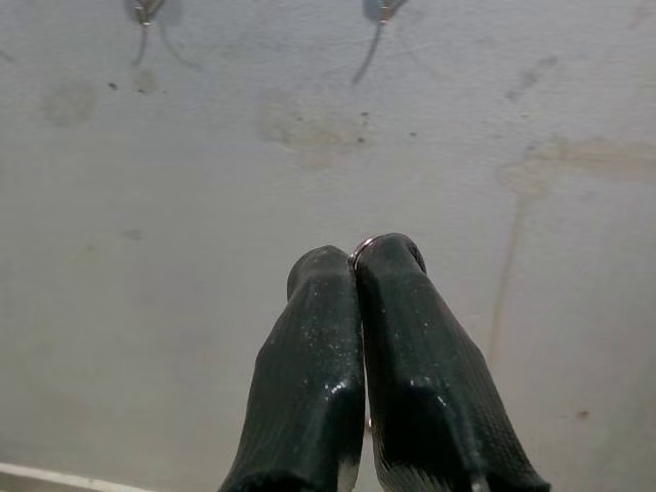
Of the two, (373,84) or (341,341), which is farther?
(373,84)

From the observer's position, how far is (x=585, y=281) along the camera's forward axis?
462mm

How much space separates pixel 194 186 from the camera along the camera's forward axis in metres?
0.51

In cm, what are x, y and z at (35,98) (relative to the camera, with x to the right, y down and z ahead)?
(-34.3, -16.9, 50.3)

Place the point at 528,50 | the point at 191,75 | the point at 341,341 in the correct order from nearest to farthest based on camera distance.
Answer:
1. the point at 341,341
2. the point at 528,50
3. the point at 191,75

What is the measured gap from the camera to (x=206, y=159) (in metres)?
0.49

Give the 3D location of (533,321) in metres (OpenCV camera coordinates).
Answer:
(0.251, 0.096, 0.494)

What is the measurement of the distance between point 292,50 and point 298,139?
0.09 metres

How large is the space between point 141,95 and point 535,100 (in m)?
0.42

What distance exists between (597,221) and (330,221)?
0.29 metres

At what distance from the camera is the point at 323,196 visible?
0.48 m

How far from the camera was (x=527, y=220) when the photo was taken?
0.45 m

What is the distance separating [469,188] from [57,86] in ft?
1.59

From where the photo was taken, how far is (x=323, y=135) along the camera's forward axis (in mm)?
456

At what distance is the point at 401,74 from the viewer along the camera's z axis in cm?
41.3

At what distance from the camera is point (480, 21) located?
380 mm

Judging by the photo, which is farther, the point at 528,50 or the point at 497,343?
the point at 497,343
